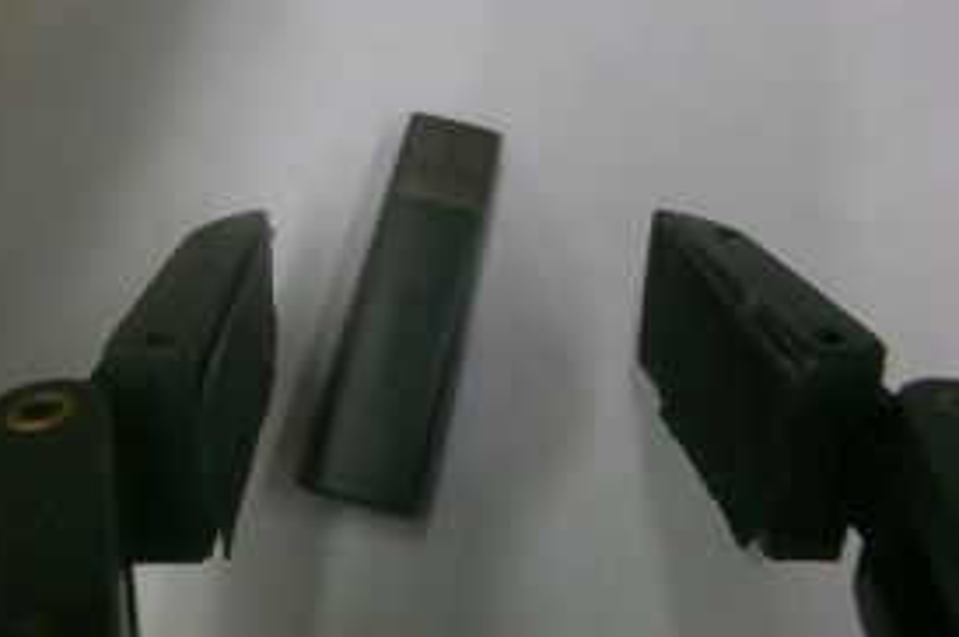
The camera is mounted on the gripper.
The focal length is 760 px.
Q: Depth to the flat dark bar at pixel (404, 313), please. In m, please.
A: 0.11 m
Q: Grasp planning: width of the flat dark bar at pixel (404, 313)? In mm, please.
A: 17 mm
